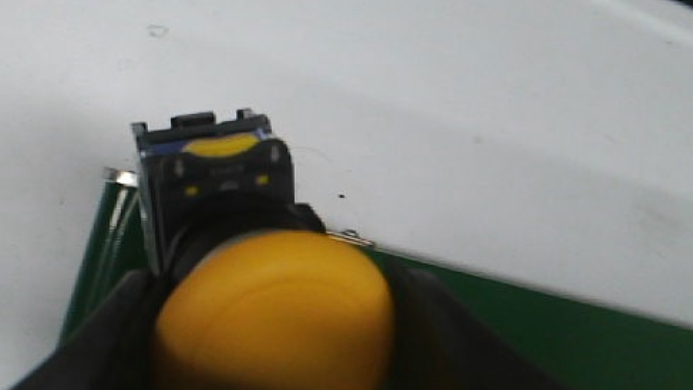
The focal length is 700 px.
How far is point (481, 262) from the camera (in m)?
0.375
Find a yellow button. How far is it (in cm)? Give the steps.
Pixel: (273, 346)
Edge pixels: (154, 347), (390, 347)
Apparent size = 390 - 154 = 236 px
Real size: about 3.7 cm
Depth = focal length * real size / apparent size = 700 * 3.7 / 236 = 11.0 cm
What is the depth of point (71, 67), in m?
0.324
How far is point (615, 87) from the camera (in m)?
0.403
